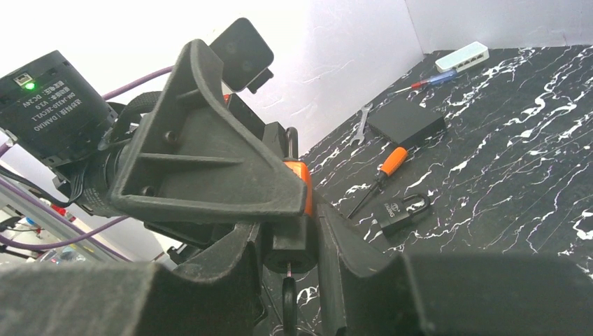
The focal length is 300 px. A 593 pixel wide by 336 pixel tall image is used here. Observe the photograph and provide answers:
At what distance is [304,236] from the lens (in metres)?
0.117

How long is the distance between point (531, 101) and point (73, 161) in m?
0.654

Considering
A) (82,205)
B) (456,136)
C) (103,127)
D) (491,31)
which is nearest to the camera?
(103,127)

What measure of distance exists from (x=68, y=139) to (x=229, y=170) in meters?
0.132

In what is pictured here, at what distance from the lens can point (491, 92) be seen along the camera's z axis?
0.593m

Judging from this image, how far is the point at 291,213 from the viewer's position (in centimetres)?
10.4

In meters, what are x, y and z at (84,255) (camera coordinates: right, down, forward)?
(-0.488, 0.193, 0.690)

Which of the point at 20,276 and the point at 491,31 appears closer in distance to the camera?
the point at 20,276

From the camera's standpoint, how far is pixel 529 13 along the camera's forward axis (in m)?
0.606

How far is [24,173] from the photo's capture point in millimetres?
597

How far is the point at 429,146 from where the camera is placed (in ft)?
1.871

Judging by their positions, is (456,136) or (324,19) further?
(324,19)

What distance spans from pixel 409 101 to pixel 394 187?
0.245m

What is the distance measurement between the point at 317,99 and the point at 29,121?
716 mm

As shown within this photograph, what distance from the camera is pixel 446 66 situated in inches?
28.38

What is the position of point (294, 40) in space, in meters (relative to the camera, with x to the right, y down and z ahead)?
(-0.008, -0.328, 0.762)

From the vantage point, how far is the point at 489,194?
0.427m

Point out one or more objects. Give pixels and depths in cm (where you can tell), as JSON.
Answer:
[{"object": "dark padlock", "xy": [400, 212], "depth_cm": 45.9}, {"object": "orange-handled screwdriver", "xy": [390, 163], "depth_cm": 55.9}, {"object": "orange padlock", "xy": [307, 187]}, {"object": "key", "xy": [289, 302], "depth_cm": 11.9}]
